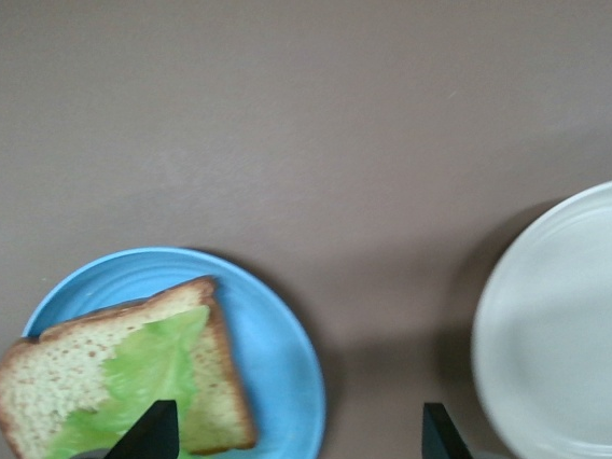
the bread at column 47, row 376 L/R ... left
measured fingertip distance to the lettuce at column 151, row 366 ... 13.2 cm
side offset the plate at column 572, row 360 ... 16.8 cm right
end effector to the bread at column 47, row 376 axial ... 8.3 cm
tool tip to the plate at column 572, row 360 along axis ... 10.2 cm
